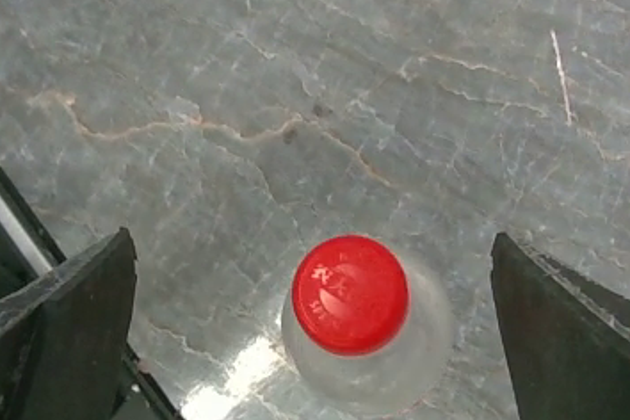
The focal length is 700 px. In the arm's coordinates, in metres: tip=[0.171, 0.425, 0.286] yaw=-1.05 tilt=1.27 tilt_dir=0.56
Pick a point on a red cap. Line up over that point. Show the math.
Red cap: at (351, 287)
Where the gripper would land: (335, 290)
Error right in the image: about 0.004 m
Error up in the image: about 0.001 m
Image right, in the arm's axes = (cos(yaw), sin(yaw)) = (cos(-1.05), sin(-1.05)) = (0.498, -0.867)
Image up, in the arm's axes = (-sin(yaw), cos(yaw)) = (0.867, 0.498)
Move = error right * image right + error up * image up = 0.004 * (0.498, -0.867) + 0.001 * (0.867, 0.498) = (0.003, -0.003) m
New position = tip + move = (0.171, 0.425) + (0.003, -0.003) = (0.174, 0.422) m
Distance to move = sqrt(0.003^2 + (-0.003)^2) = 0.004 m
Already lined up (within 0.02 m)? 0.004 < 0.02, so yes
